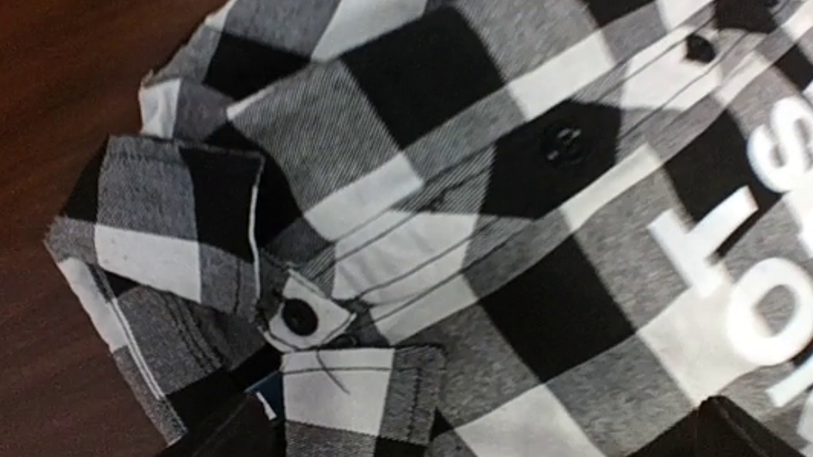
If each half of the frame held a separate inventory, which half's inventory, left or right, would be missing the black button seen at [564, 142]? left
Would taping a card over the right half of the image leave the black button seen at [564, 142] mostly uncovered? no
